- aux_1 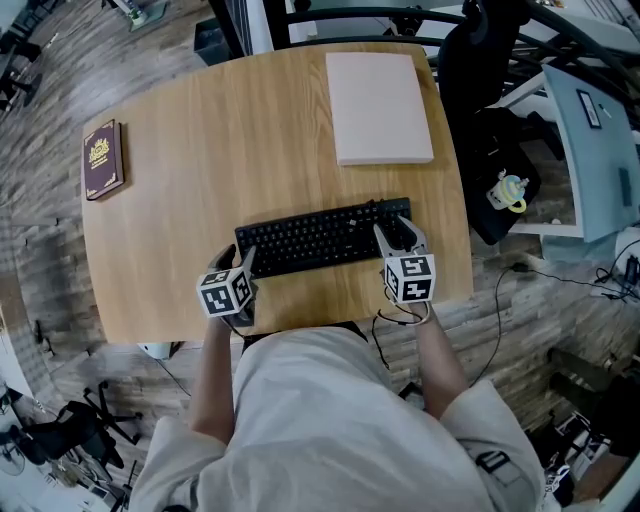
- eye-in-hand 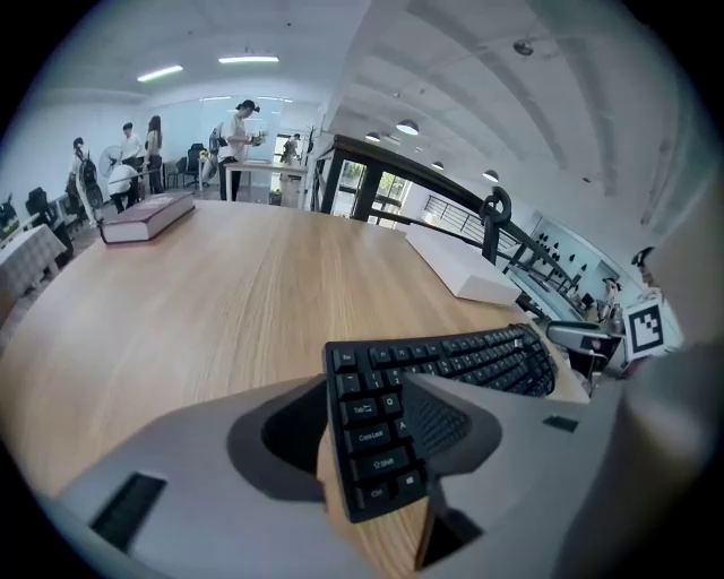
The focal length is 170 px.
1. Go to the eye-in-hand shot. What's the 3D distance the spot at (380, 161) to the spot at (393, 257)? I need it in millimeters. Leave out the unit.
406
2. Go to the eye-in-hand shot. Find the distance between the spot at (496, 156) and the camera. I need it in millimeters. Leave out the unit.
3962
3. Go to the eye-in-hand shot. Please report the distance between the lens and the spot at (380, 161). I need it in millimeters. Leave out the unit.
526
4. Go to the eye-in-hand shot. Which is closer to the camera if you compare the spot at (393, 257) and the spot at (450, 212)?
spot at (393, 257)
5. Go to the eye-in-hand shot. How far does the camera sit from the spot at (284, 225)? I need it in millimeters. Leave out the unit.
376
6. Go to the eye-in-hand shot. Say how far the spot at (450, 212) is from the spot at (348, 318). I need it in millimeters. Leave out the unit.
8199
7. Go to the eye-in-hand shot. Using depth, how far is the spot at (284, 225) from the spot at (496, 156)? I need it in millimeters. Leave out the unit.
7359
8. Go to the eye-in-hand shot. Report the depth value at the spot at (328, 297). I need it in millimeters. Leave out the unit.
229
